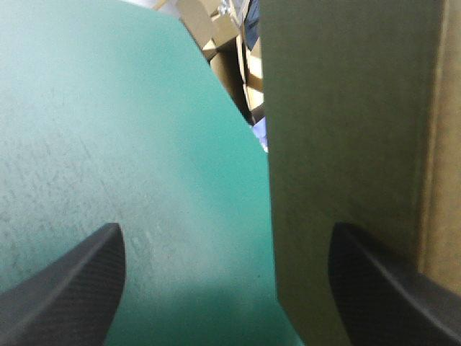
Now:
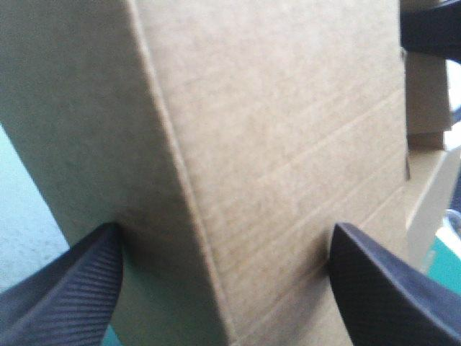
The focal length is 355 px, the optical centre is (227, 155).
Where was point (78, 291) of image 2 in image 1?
on the gripper
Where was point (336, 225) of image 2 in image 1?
on the gripper
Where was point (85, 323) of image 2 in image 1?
on the gripper
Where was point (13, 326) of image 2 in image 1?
on the gripper
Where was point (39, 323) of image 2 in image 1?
on the gripper
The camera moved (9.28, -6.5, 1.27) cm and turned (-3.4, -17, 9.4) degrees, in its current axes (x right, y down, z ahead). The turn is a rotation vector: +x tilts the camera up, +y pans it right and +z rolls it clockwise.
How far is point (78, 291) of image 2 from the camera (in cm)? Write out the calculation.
In image 1: it moves with the camera, so can't triangulate
Depth ≈ 8.6 cm
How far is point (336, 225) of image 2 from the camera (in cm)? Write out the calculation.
In image 1: it moves with the camera, so can't triangulate
Depth ≈ 11.4 cm
